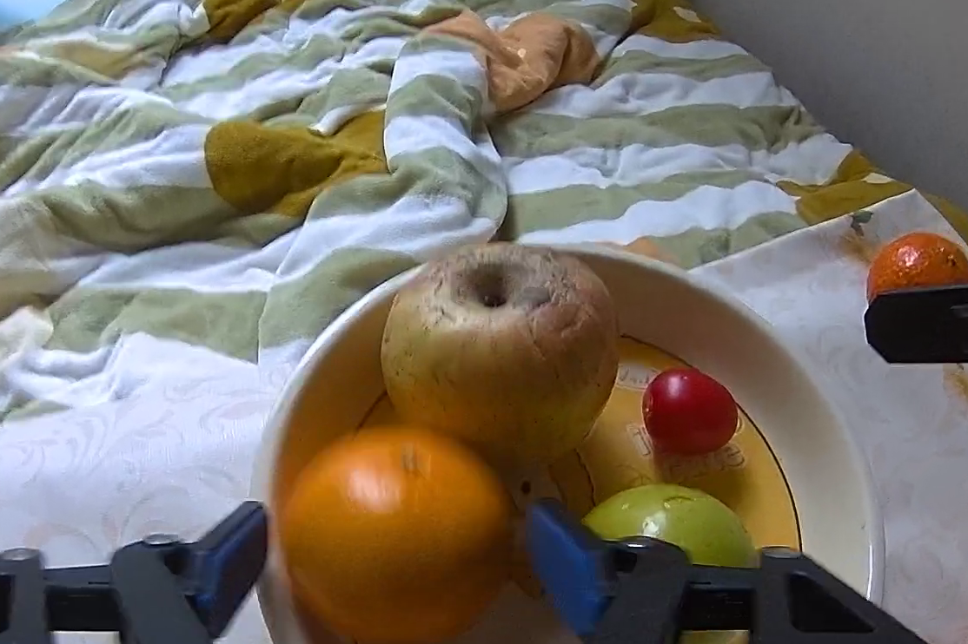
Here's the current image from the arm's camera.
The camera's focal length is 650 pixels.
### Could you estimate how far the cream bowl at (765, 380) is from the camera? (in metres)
0.210 m

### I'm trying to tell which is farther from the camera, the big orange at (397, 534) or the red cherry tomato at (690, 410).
the red cherry tomato

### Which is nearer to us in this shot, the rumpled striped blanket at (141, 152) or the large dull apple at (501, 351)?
the large dull apple

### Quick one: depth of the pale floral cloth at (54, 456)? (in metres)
0.219 m

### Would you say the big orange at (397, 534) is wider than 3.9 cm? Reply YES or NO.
YES

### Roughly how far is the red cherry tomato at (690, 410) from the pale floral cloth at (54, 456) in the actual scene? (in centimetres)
22.8 cm

